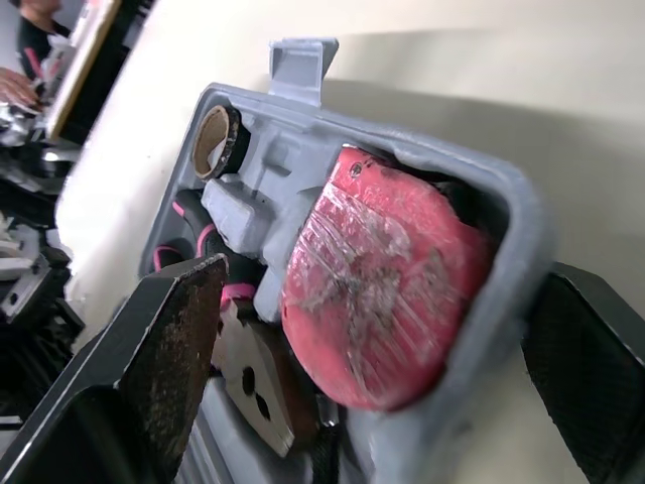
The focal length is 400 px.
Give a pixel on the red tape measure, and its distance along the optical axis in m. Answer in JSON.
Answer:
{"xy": [374, 242], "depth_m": 0.092}

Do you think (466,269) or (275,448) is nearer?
(466,269)

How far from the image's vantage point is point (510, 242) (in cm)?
7.4

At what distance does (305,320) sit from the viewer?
0.339ft

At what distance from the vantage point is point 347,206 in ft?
0.336

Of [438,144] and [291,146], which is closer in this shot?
[438,144]

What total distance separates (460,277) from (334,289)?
33mm

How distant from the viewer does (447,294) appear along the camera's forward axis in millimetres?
77

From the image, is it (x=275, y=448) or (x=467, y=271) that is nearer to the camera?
(x=467, y=271)

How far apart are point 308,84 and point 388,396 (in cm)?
10.9

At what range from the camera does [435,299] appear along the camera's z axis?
0.256 feet

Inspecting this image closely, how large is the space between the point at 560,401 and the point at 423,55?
0.112 meters

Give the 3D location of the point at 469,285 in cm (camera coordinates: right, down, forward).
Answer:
(2.8, 0.9, 7.6)

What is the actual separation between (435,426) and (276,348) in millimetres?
60

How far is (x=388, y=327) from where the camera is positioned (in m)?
0.086

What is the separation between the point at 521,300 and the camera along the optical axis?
74 millimetres

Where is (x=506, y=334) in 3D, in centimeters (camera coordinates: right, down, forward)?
(3.6, 1.8, 7.5)

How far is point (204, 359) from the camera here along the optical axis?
0.085 metres
